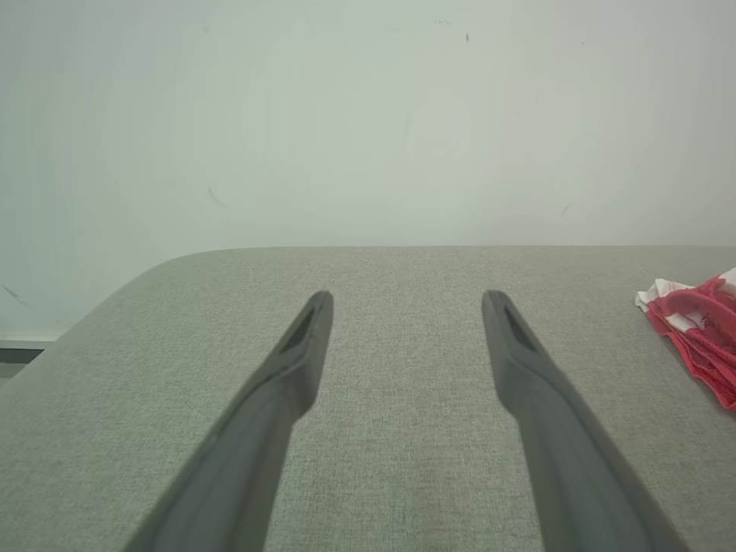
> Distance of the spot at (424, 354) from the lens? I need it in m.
0.283
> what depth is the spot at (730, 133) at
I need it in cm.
53.6
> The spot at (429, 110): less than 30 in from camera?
yes
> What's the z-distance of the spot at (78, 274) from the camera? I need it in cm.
73.7
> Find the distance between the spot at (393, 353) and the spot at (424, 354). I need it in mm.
24
